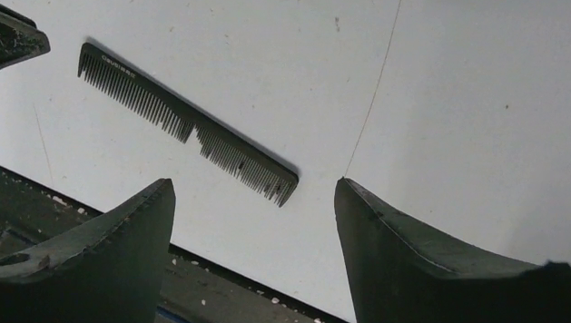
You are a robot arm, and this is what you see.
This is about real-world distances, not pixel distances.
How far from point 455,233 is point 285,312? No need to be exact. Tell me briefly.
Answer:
The distance from point 285,312 to point 455,233 is 0.13 meters.
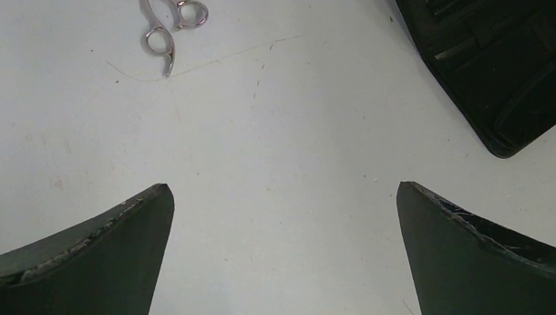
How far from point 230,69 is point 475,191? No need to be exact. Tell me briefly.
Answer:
The distance from point 475,191 to point 230,69 is 0.23 meters.
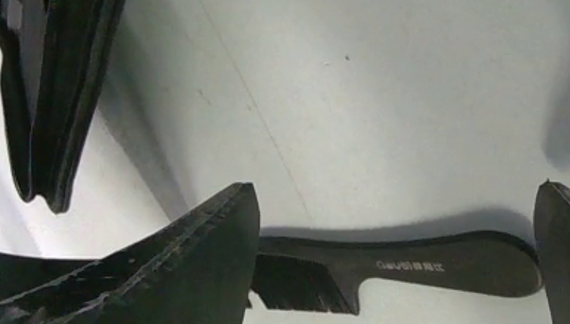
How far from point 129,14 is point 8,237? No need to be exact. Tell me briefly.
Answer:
The distance from point 8,237 to point 129,14 is 0.41 meters.
